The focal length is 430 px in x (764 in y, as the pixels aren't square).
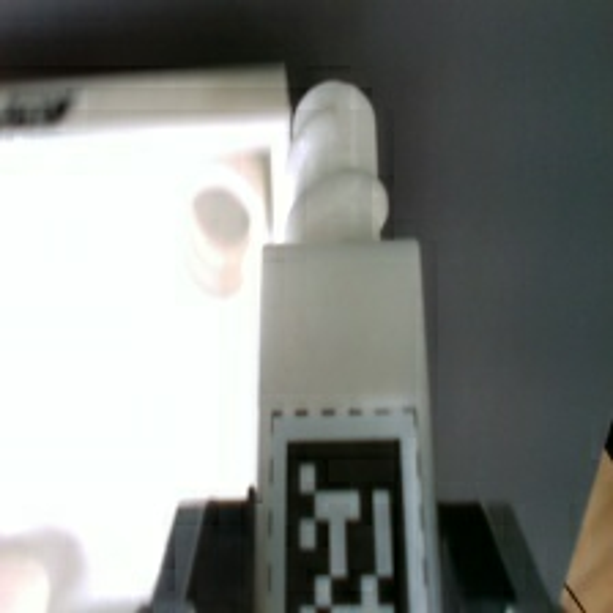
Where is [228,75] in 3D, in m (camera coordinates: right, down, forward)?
(-0.030, -0.046, 0.155)

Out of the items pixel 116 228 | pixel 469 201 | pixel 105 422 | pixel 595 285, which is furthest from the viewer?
pixel 595 285

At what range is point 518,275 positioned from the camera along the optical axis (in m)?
0.197

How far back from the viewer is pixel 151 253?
0.141 m

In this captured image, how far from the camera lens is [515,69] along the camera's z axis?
0.170 meters

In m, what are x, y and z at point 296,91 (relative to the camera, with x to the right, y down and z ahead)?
(-0.005, -0.044, 0.162)

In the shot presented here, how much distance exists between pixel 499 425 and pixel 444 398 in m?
0.033

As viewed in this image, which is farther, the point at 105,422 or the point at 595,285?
the point at 595,285

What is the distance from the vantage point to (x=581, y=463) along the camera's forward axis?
0.237 meters

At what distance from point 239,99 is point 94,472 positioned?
0.096 metres

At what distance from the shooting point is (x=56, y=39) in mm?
146

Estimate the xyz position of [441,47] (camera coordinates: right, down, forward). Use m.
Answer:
(0.050, -0.054, 0.164)

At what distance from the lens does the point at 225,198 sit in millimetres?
146

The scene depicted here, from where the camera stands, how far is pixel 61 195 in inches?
5.20

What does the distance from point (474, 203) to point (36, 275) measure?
0.165 meters

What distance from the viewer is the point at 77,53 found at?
0.149m

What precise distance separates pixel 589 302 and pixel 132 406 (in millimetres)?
205

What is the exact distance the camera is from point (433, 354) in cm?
20.4

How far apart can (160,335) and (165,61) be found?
0.054 meters

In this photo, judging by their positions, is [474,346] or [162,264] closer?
[162,264]

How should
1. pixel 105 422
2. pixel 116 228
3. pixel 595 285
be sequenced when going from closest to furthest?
pixel 116 228, pixel 105 422, pixel 595 285

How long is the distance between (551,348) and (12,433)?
0.240 meters

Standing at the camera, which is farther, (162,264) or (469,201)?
(469,201)
